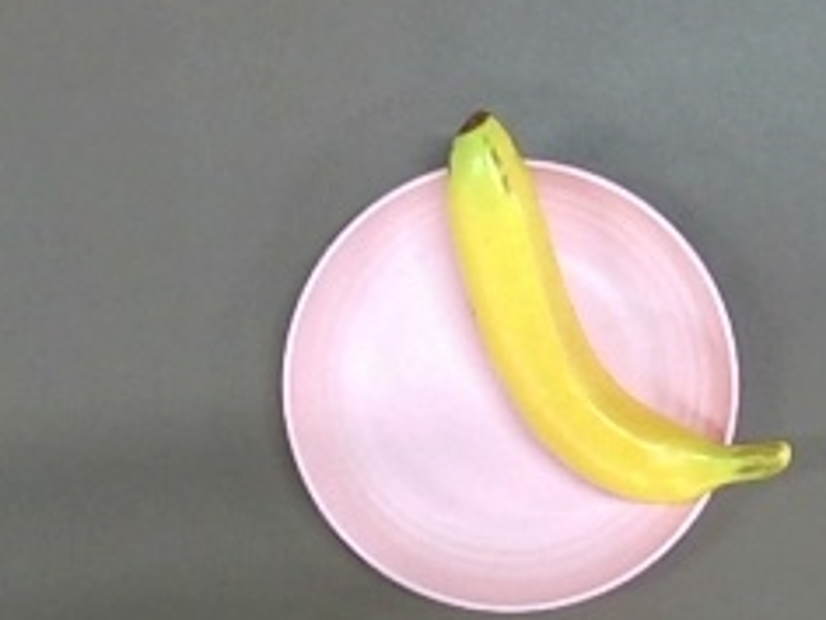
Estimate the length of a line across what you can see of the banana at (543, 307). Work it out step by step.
Real size ≈ 16.5 cm
Opposite edges: (448, 202), (710, 493)
Apparent size = √((710 - 448)² + (493 - 202)²) = 392 px
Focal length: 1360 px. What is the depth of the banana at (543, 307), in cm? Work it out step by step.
Depth = focal length × real size / apparent size = 1360 × 16.5 / 392 = 57.2 cm
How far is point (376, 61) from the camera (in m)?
0.60
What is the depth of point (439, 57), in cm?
60.0
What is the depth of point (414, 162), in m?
0.60
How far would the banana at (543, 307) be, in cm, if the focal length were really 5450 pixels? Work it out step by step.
Depth = focal length × real size / apparent size = 5450 × 16.5 / 392 = 229.4 cm
